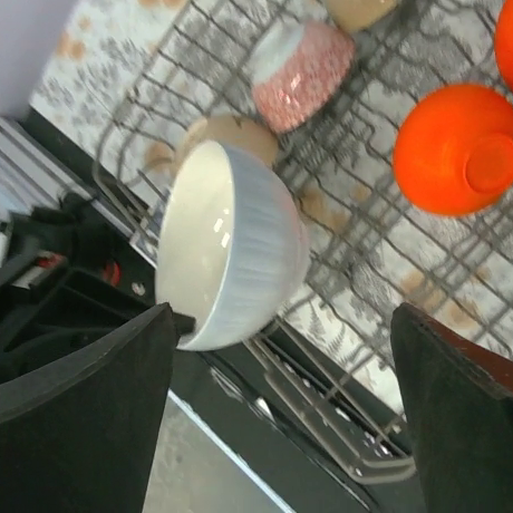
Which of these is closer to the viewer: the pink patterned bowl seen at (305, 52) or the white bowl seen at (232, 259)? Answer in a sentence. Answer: That's the white bowl.
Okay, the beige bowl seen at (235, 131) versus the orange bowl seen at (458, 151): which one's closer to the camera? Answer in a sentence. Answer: Pretty sure it's the orange bowl.
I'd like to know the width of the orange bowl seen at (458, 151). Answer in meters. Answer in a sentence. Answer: My estimate is 0.104 meters.
